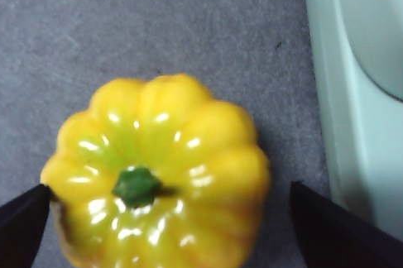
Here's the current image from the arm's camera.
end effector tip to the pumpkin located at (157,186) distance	0.9 inches
